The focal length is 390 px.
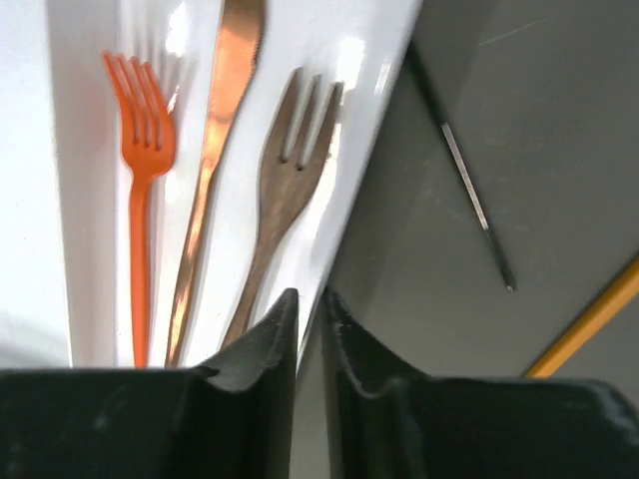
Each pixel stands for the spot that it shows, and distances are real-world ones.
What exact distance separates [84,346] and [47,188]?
0.08m

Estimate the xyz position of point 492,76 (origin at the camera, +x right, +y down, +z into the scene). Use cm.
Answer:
(5.9, -5.6, 13.1)

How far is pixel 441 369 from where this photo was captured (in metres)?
0.19

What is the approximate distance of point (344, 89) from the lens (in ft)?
0.43

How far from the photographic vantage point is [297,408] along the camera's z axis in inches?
8.45

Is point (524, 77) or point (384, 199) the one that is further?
point (384, 199)

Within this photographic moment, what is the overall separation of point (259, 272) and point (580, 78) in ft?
0.45

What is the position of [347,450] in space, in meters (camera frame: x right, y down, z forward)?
(0.004, 0.032, 0.060)

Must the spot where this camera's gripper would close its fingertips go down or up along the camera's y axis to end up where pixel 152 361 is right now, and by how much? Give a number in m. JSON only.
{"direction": "down", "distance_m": 0.041}

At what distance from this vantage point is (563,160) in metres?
0.14

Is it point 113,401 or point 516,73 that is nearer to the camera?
point 113,401

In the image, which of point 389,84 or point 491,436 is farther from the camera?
point 389,84

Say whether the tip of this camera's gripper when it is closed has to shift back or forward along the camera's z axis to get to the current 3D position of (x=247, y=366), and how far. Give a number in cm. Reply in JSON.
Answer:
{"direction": "back", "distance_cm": 7.2}

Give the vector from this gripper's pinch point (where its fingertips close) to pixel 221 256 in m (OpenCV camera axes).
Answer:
(-0.038, -0.014, 0.017)

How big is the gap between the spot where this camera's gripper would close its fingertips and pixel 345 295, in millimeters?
33

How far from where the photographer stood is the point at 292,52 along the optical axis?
0.13 m

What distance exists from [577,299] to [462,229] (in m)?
0.06

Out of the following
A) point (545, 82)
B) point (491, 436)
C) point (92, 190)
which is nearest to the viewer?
point (491, 436)

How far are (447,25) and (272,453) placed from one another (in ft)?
0.44

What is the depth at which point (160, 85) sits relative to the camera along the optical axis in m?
0.14

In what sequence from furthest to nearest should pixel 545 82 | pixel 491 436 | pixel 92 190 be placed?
pixel 92 190 → pixel 545 82 → pixel 491 436

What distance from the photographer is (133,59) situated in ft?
0.45

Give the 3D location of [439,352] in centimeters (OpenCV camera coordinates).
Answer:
(5.6, 5.1, 18.2)

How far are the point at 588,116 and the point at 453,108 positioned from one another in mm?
44

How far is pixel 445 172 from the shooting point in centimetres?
14.7

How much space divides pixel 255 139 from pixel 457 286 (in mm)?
103

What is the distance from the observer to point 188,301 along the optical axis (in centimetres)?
17.8
